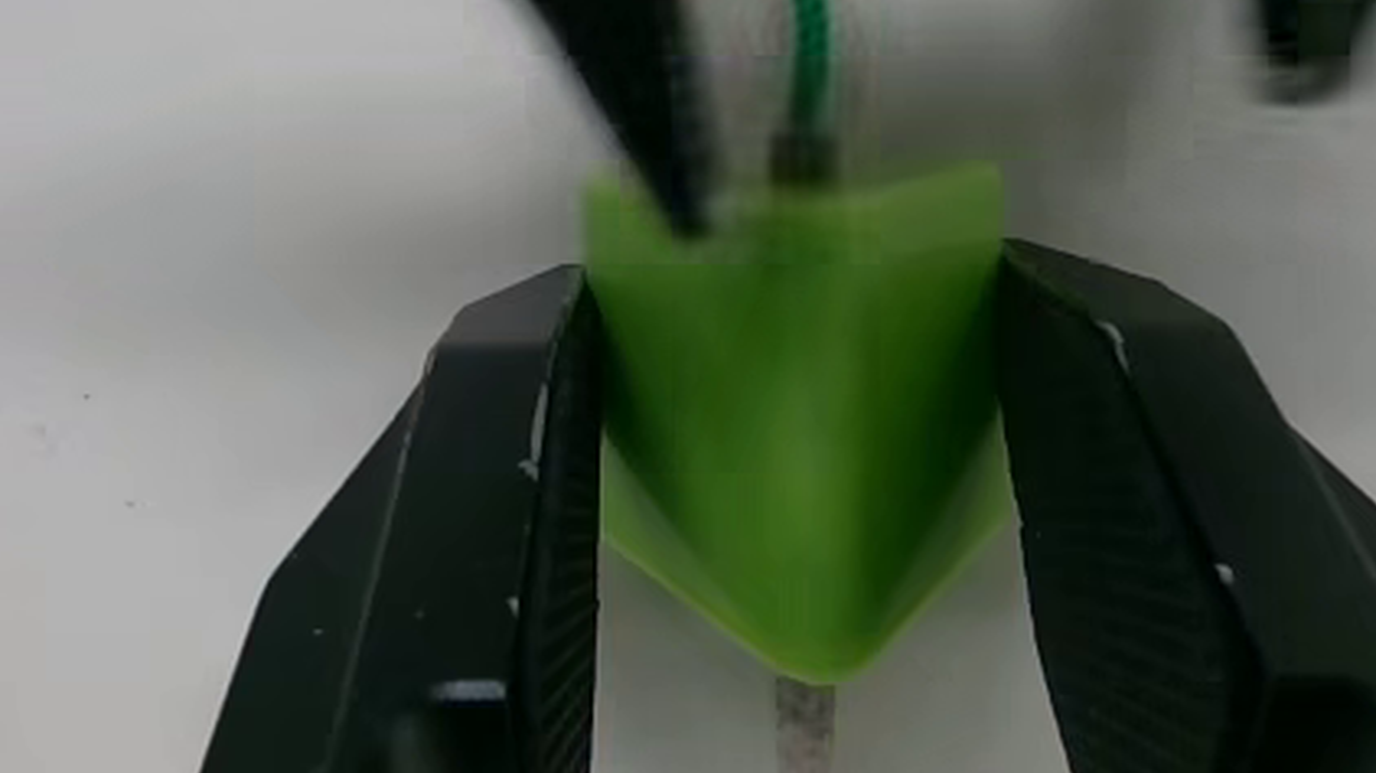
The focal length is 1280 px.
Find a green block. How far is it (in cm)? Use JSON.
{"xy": [807, 471], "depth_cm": 8.6}
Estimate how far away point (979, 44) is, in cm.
10.4
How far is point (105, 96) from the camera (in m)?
0.109
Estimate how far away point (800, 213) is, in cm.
8.6
